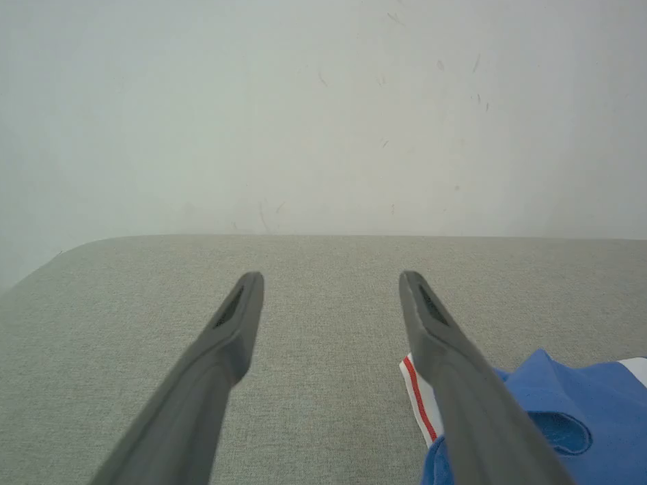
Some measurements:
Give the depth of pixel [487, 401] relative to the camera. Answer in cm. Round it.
Approximately 6 cm
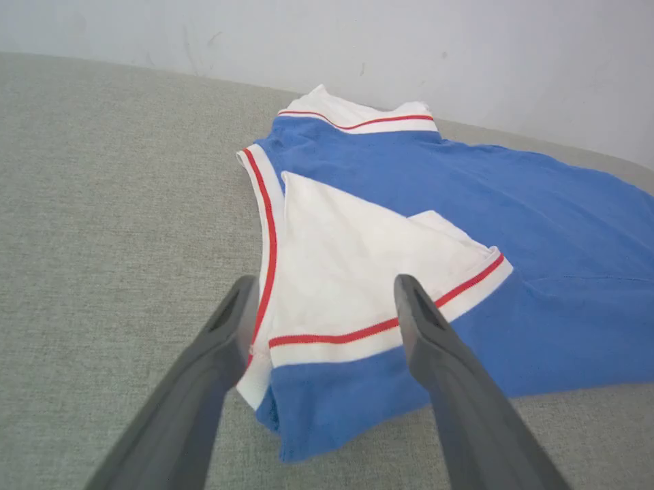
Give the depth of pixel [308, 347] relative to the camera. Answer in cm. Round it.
Approximately 16 cm
